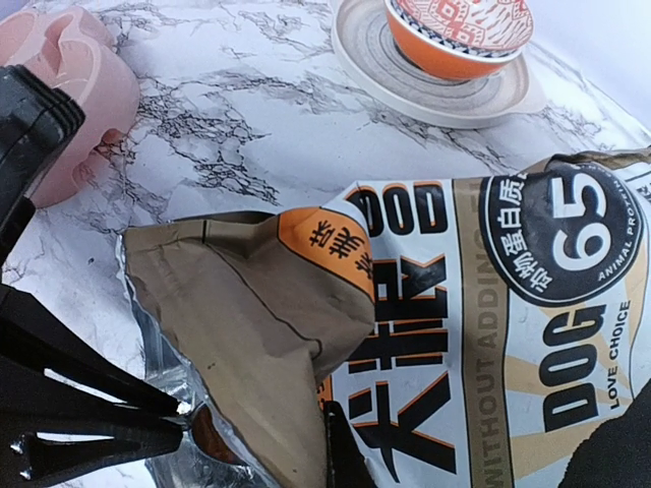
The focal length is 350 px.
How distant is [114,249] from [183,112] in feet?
0.398

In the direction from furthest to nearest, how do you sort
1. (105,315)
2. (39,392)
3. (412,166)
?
(412,166) > (105,315) > (39,392)

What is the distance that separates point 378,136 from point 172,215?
161 millimetres

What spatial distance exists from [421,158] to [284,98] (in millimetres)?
117

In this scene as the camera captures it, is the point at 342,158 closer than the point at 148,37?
Yes

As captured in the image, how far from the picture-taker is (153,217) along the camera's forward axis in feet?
0.754

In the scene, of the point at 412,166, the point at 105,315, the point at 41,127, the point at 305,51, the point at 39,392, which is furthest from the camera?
the point at 305,51

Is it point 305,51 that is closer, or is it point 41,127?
point 41,127

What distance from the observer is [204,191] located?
237 mm

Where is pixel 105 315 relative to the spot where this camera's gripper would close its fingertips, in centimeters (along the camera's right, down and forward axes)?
(-14.7, 0.0, 11.5)

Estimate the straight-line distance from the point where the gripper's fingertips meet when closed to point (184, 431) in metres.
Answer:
0.066

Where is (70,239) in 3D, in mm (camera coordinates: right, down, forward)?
(-188, -1, 223)

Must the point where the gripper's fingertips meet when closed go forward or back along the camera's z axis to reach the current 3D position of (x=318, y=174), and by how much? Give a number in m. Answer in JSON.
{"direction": "forward", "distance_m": 0.150}

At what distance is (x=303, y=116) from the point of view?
0.258m

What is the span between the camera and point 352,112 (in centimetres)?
26.1

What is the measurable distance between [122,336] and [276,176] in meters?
0.154

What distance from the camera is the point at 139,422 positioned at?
0.101 meters

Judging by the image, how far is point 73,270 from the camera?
21.6 centimetres

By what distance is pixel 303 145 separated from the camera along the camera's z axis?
25.0cm

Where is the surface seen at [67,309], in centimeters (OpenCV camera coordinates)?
(-18.1, 5.0, 20.7)

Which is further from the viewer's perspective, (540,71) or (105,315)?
(540,71)

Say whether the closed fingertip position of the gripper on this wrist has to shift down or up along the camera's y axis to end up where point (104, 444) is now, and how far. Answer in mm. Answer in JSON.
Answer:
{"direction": "down", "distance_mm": 24}

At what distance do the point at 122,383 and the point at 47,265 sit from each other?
17.8cm

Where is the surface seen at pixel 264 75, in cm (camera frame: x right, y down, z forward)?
(-4.4, -13.9, 27.0)

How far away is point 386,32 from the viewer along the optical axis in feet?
0.913

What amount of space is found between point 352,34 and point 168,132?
0.592 feet

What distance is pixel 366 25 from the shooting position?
0.920ft
